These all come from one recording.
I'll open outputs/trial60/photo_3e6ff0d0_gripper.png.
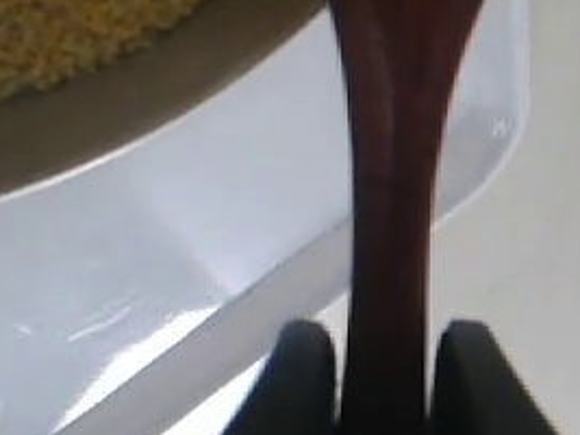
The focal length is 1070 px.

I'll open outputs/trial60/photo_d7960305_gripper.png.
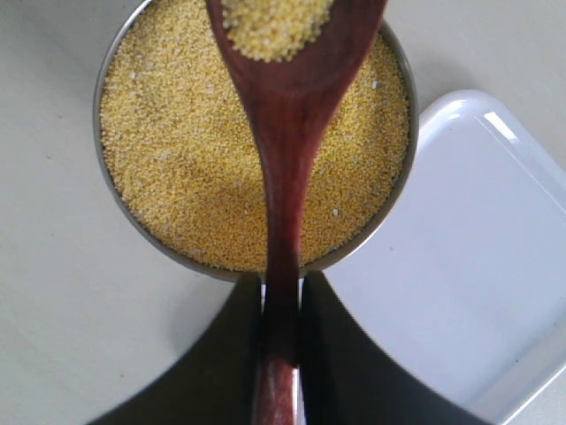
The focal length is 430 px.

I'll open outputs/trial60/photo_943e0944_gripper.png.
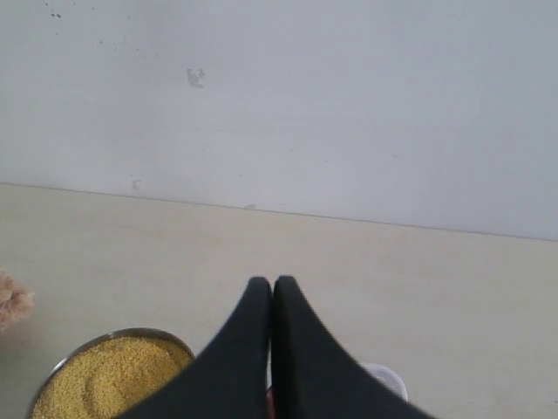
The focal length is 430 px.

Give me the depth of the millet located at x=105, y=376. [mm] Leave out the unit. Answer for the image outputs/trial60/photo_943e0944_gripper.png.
414
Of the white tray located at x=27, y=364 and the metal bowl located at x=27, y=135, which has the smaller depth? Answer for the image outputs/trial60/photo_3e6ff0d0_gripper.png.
metal bowl
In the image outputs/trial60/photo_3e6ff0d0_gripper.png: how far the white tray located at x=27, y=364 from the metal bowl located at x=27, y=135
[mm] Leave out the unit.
149
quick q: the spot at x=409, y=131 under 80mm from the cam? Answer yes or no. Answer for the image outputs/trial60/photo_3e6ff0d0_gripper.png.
No
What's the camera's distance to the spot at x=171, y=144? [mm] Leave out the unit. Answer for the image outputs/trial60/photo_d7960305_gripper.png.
218
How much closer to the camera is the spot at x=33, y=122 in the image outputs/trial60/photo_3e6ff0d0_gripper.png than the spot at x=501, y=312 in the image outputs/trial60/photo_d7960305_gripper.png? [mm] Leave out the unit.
161
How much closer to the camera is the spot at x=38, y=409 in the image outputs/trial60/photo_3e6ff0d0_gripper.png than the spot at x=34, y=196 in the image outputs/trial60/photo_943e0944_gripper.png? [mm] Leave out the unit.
540
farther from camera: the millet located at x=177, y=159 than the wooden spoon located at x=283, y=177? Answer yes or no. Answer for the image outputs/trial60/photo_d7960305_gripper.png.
Yes
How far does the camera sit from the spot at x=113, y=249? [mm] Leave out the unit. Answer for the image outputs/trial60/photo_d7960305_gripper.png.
280
